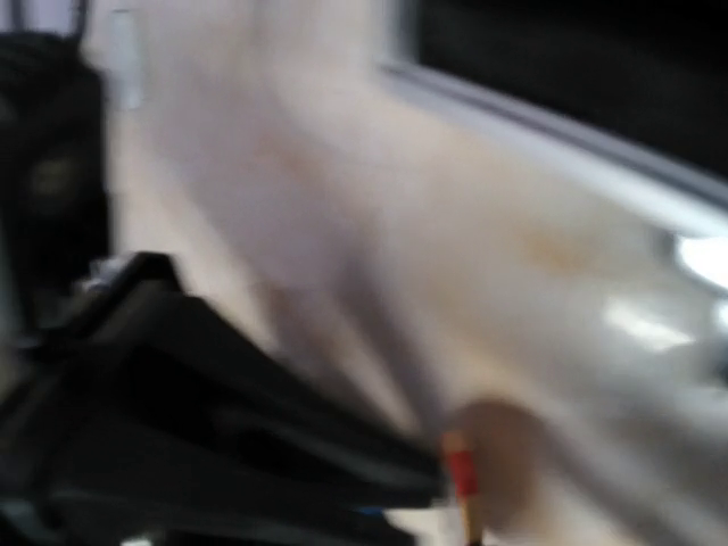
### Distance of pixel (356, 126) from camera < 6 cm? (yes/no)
No.

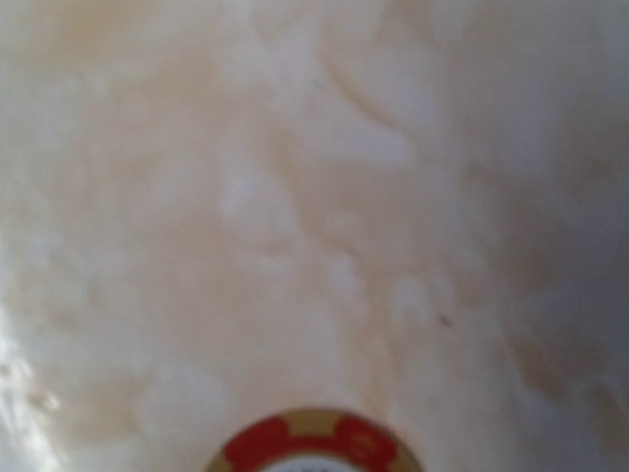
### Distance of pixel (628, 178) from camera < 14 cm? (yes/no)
Yes.

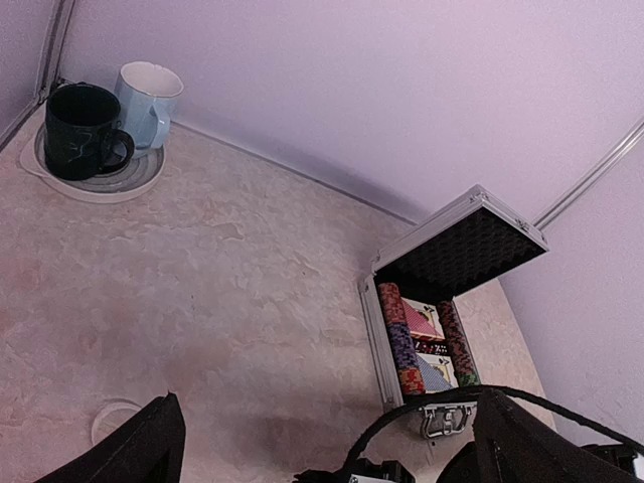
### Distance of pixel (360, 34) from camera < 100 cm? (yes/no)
Yes.

